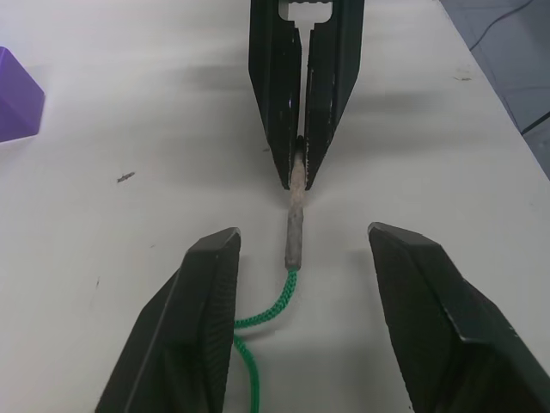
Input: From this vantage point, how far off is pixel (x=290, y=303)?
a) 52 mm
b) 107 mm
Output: b) 107 mm
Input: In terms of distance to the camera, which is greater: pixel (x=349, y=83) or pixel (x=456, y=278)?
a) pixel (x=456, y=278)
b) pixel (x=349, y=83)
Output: b) pixel (x=349, y=83)
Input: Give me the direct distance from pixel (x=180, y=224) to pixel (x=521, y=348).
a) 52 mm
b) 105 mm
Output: b) 105 mm
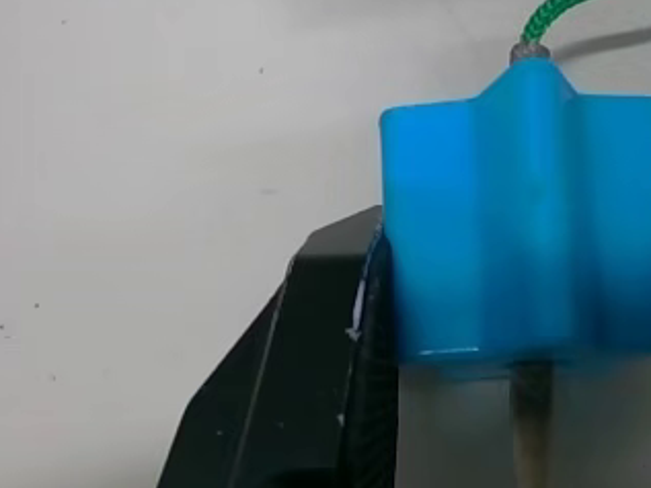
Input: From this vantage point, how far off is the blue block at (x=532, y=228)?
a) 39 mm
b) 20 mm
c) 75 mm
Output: c) 75 mm
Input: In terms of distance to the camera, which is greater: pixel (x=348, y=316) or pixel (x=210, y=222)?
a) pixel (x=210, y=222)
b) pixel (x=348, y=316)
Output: a) pixel (x=210, y=222)
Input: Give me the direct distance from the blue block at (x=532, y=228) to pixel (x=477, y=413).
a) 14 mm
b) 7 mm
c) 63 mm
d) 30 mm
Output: d) 30 mm
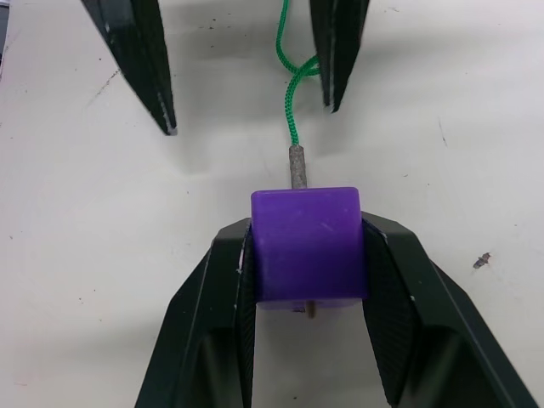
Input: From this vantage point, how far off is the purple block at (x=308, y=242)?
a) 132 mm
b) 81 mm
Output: b) 81 mm
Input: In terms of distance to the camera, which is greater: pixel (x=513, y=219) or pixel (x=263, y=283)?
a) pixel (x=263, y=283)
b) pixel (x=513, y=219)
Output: b) pixel (x=513, y=219)
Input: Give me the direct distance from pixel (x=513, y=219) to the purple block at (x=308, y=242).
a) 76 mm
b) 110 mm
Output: a) 76 mm
